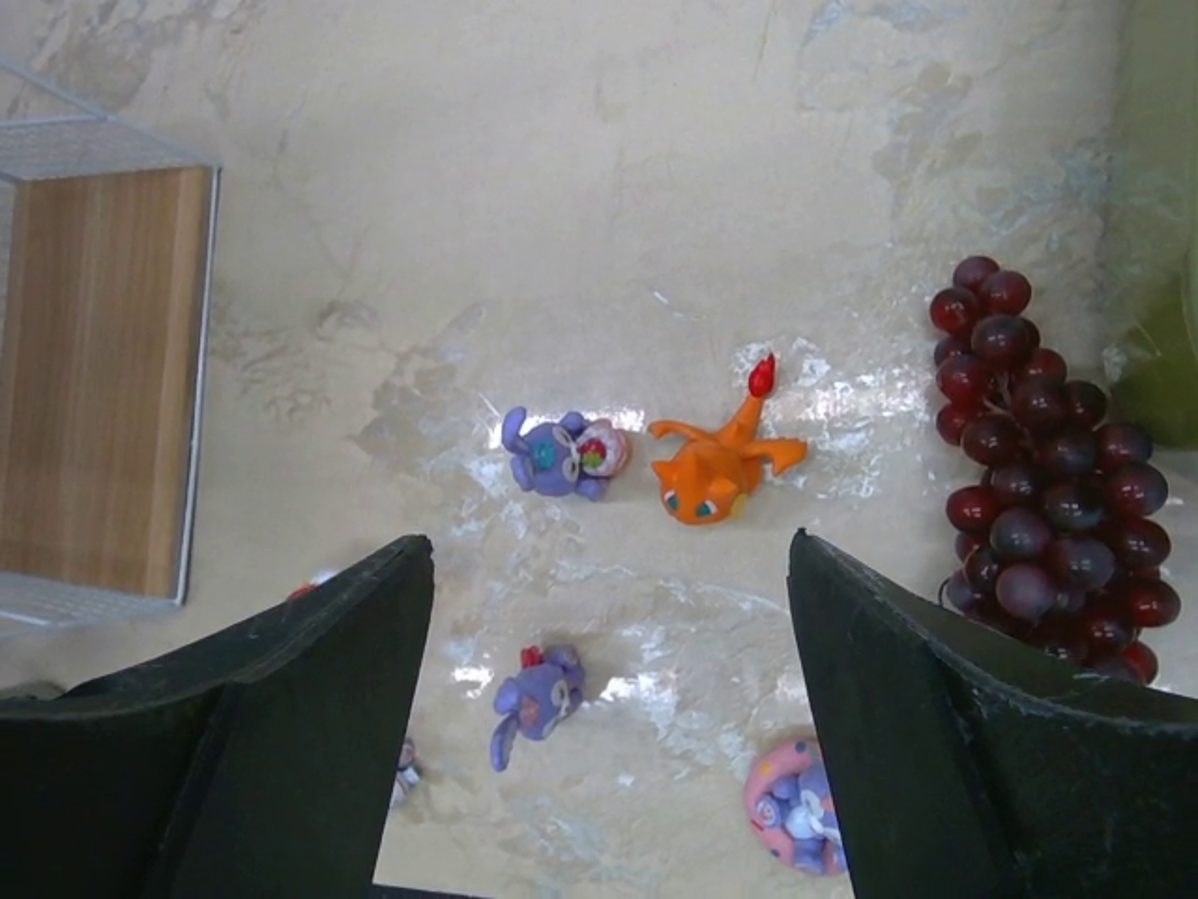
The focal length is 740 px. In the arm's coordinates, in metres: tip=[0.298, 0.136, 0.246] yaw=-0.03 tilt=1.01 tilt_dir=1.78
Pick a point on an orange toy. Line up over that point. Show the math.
Orange toy: pixel (708, 478)
Spot straight below the gripper: (777, 537)
Error right in the image ≈ -0.019 m
Error up in the image ≈ 0.026 m
Image right, in the arm's axes = (cos(yaw), sin(yaw)) = (cos(-0.03), sin(-0.03)) = (1.000, -0.030)
Image up, in the arm's axes = (-sin(yaw), cos(yaw)) = (0.030, 1.000)
Move = error right × image right + error up × image up = -0.019 × (1.000, -0.030) + 0.026 × (0.030, 1.000) = (-0.018, 0.027) m
Target = tip + move = (0.298, 0.136) + (-0.018, 0.027) = (0.280, 0.163) m
Length of the move = √((-0.018)² + 0.027²) = 0.032 m
Lined up before the move (within 0.02 m)? 0.032 ≥ 0.02, so no
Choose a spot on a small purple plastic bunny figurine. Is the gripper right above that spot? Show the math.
Small purple plastic bunny figurine: pixel (543, 693)
Spot straight below the gripper: (777, 537)
Error right in the image ≈ -0.105 m
Error up in the image ≈ -0.074 m
Image right, in the arm's axes = (cos(yaw), sin(yaw)) = (cos(-0.03), sin(-0.03)) = (1.000, -0.030)
Image up, in the arm's axes = (-sin(yaw), cos(yaw)) = (0.030, 1.000)
Move = error right × image right + error up × image up = -0.105 × (1.000, -0.030) + (-0.074) × (0.030, 1.000) = (-0.107, -0.071) m
Target = tip + move = (0.298, 0.136) + (-0.107, -0.071) = (0.191, 0.065) m
Length of the move = √((-0.107)² + (-0.071)²) = 0.128 m
Lined up (within 0.02 m)? 0.128 ≥ 0.02, so no
